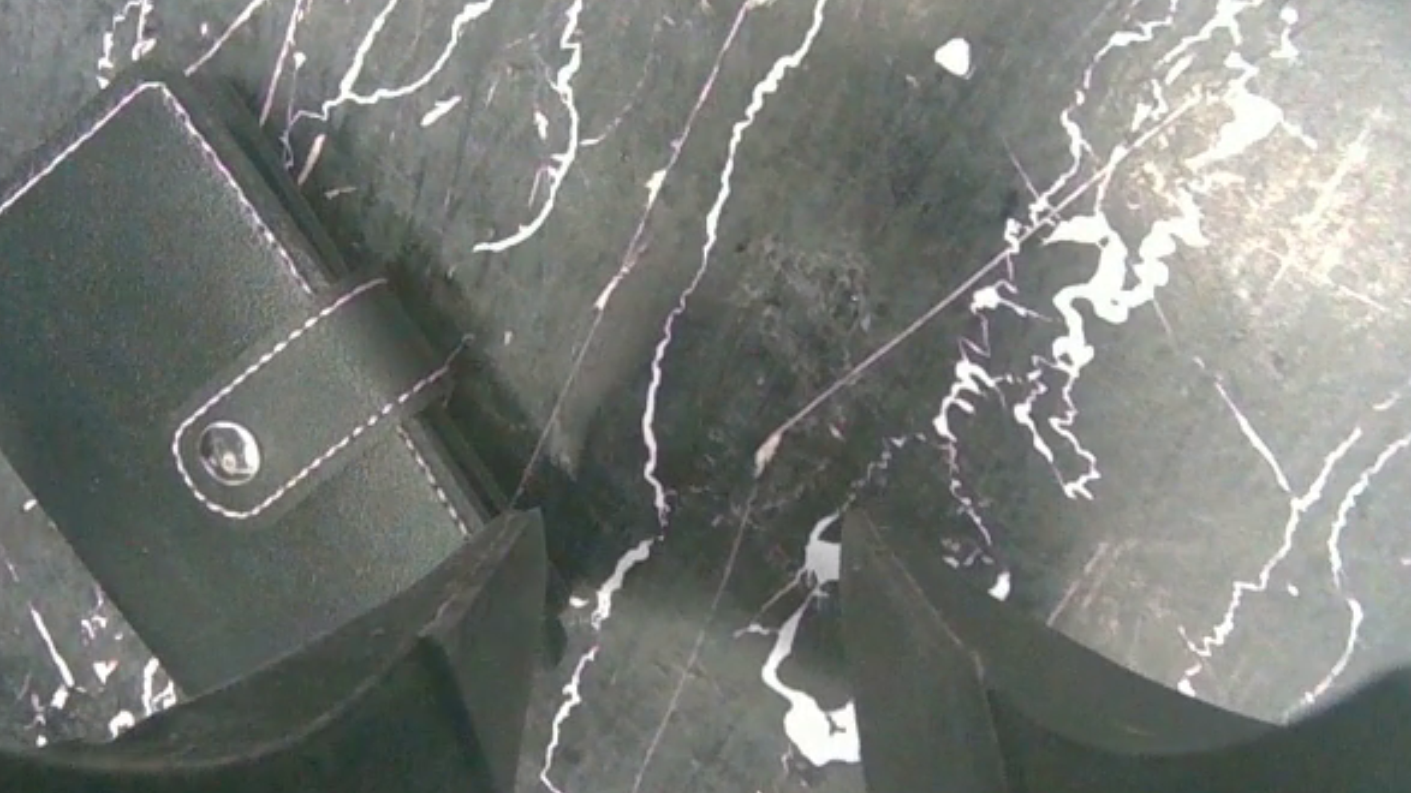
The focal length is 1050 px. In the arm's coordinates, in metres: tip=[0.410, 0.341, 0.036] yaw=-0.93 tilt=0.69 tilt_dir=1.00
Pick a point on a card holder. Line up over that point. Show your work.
Card holder: at (203, 380)
Where the gripper would land: (714, 501)
Offset right in the picture: about -0.072 m
Offset up in the picture: about 0.020 m
Picture right, in the arm's axes = (cos(yaw), sin(yaw)) = (cos(-0.93), sin(-0.93)) = (0.598, -0.802)
Picture up, in the arm's axes = (-sin(yaw), cos(yaw)) = (0.802, 0.598)
Move = offset right * picture right + offset up * picture up = -0.072 * (0.598, -0.802) + 0.020 * (0.802, 0.598) = (-0.027, 0.070) m
New position = tip + move = (0.410, 0.341) + (-0.027, 0.070) = (0.383, 0.411) m
Length of the move = sqrt((-0.027)^2 + 0.070^2) = 0.075 m
Lined up to begin with (within 0.02 m)? 0.075 >= 0.02, so no
